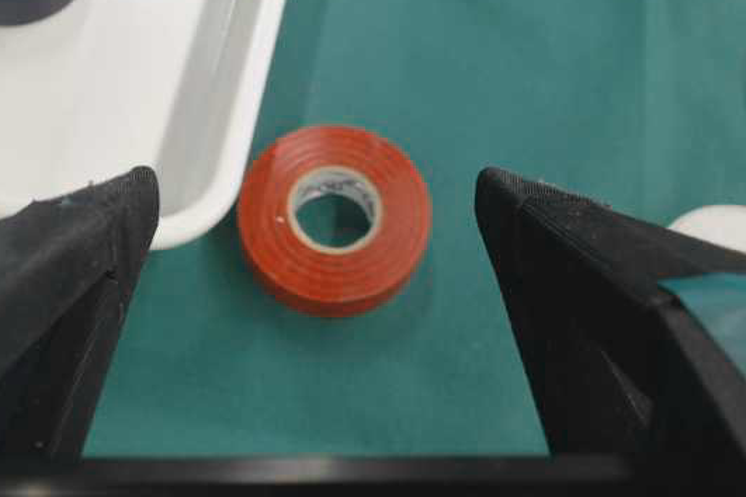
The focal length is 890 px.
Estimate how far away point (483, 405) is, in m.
0.327
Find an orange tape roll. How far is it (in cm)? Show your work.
Position in the image: (322, 280)
Opposite edges: (239, 221), (430, 221)
Size in the image = 430 - 239 = 191 px
Actual size: about 7.3 cm
Depth = focal length * actual size / size in the image = 890 * 7.3 / 191 = 34.0 cm
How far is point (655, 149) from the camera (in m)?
0.381
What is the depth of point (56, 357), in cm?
13.3
